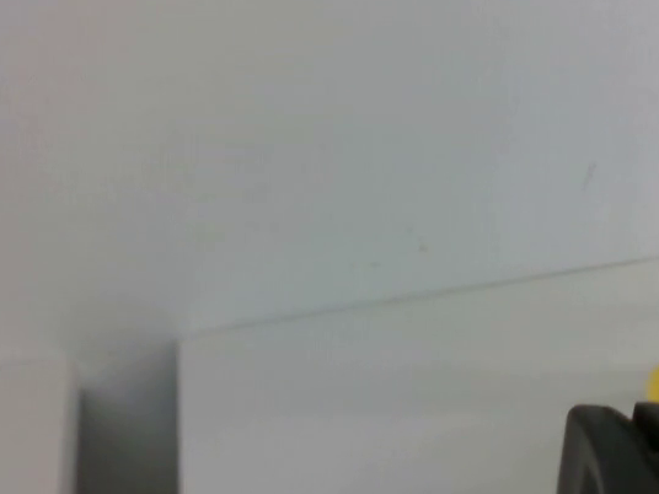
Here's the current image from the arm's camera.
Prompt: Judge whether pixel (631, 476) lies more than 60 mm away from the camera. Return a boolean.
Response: true

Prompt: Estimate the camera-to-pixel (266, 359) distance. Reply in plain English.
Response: 596 mm.

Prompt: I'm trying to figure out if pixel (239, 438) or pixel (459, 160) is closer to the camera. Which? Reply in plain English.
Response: Pixel (239, 438), I think.

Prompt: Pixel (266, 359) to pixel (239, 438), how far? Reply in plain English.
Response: Around 91 mm.

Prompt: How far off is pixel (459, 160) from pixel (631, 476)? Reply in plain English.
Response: I'd say 524 mm.

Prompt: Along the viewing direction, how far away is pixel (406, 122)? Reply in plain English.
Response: It's roughly 568 mm from the lens.

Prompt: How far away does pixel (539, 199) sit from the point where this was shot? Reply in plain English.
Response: Somewhere near 636 mm.

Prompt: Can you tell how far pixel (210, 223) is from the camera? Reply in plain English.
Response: It's roughly 573 mm from the lens.

